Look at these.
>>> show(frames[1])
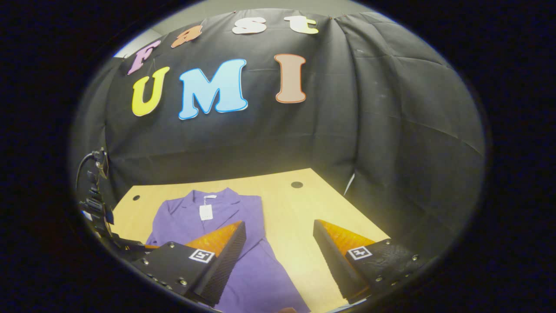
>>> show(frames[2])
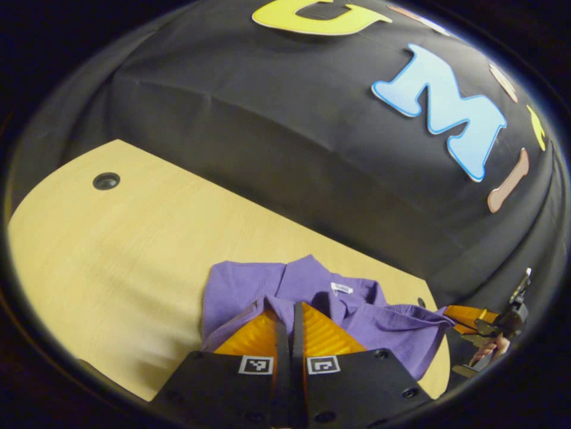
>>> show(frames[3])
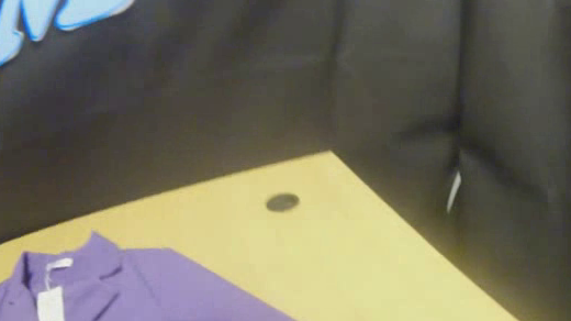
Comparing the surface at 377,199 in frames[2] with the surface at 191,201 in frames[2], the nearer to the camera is the surface at 191,201 in frames[2].
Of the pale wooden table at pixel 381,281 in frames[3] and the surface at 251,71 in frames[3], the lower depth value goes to the pale wooden table at pixel 381,281 in frames[3].
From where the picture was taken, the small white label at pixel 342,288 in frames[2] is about 33.0 centimeters away.
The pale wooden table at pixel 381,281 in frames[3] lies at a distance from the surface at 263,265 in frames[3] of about 14.7 centimeters.
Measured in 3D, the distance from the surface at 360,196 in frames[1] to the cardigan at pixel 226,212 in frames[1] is 70.4 centimeters.
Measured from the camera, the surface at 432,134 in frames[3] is 65.2 centimeters away.
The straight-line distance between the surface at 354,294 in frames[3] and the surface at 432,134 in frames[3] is 44.2 centimeters.
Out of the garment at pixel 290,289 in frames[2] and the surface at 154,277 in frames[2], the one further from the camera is the garment at pixel 290,289 in frames[2].
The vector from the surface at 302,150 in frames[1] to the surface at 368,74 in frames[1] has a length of 61.5 centimeters.
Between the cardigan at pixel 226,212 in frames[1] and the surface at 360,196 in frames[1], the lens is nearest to the cardigan at pixel 226,212 in frames[1].
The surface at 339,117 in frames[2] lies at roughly 34.3 centimeters from the camera.
